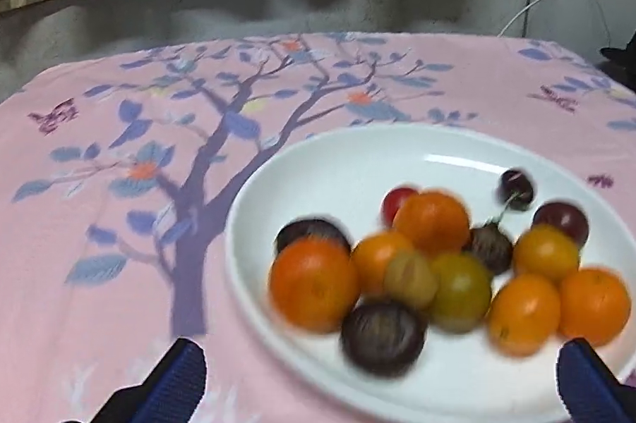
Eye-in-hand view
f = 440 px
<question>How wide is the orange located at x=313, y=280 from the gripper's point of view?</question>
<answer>Width-wise, the orange located at x=313, y=280 comes in at 0.042 metres.</answer>
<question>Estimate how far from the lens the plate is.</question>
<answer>Looking through the camera, the plate is about 0.196 metres away.</answer>
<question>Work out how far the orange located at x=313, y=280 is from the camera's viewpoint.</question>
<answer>The depth of the orange located at x=313, y=280 is 0.193 metres.</answer>
